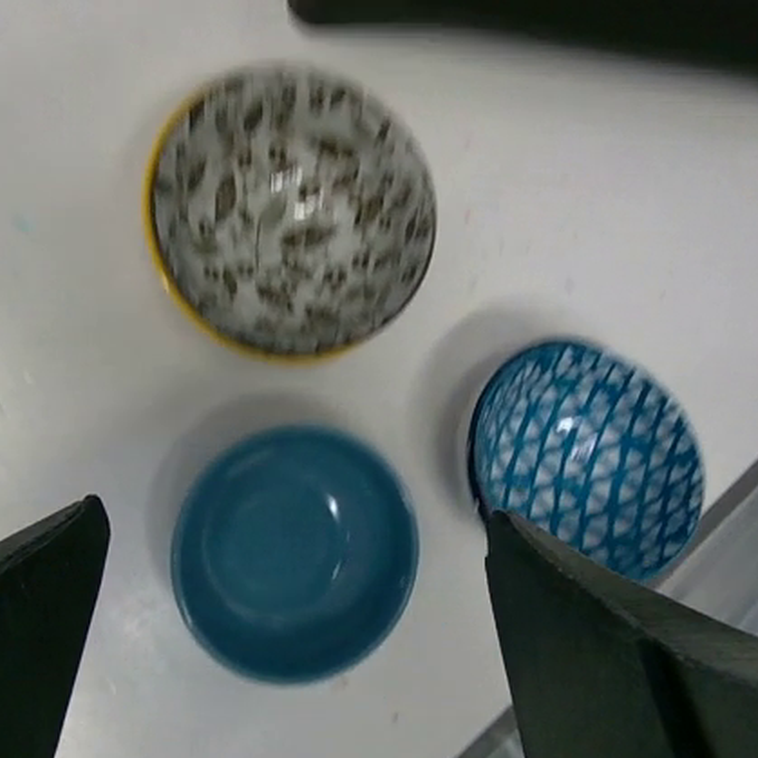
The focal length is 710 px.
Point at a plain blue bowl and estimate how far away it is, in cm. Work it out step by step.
Pixel: (295, 538)
Edges: (294, 427), (294, 681)
Span in the image = 681 - 427 = 254 px
Actual span ≈ 11.4 cm
Depth = focal length × actual span / span in the image = 710 × 11.4 / 254 = 31.9 cm
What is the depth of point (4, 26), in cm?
30.5
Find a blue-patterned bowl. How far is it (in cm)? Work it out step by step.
Pixel: (585, 447)
Edges: (478, 404), (701, 500)
Span in the image = √((701 - 478)² + (500 - 404)²) = 243 px
Actual span ≈ 11.8 cm
Depth = focal length × actual span / span in the image = 710 × 11.8 / 243 = 34.5 cm
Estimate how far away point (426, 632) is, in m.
0.388
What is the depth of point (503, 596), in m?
0.135
